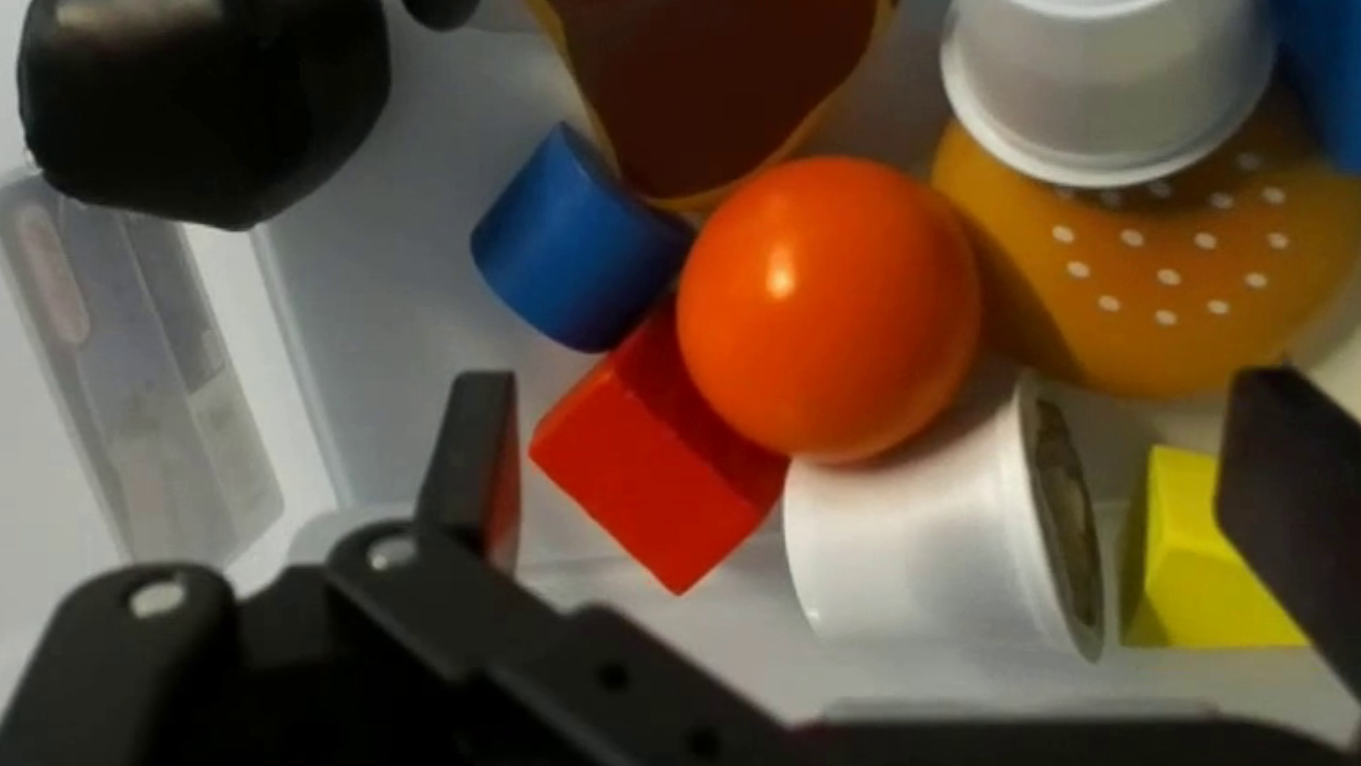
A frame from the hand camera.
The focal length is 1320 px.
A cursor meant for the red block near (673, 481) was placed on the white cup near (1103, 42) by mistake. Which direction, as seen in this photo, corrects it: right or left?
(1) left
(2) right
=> 1
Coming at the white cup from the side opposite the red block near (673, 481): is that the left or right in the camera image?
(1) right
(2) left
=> 1
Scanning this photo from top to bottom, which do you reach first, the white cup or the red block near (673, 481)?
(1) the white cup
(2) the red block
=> 1
